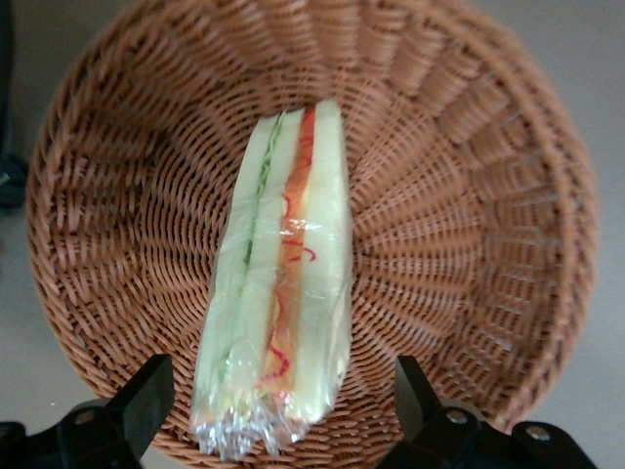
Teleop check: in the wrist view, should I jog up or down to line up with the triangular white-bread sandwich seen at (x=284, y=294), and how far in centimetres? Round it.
up by 3 cm

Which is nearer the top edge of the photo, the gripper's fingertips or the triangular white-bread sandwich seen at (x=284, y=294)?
the triangular white-bread sandwich seen at (x=284, y=294)

